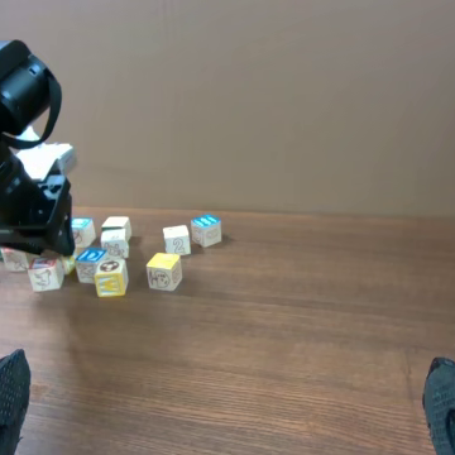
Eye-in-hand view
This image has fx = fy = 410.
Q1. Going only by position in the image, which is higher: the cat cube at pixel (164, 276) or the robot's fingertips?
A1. The cat cube at pixel (164, 276) is higher in the image.

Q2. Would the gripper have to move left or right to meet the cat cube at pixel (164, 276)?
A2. left

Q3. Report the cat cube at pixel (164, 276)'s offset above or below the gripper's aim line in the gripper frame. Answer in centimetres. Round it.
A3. Move 16 centimetres down.

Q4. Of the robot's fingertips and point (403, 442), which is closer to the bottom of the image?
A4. Point (403, 442) is nearer the bottom of the image than the robot's fingertips.

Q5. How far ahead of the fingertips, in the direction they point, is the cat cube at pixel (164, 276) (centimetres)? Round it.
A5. Around 31 centimetres to go.

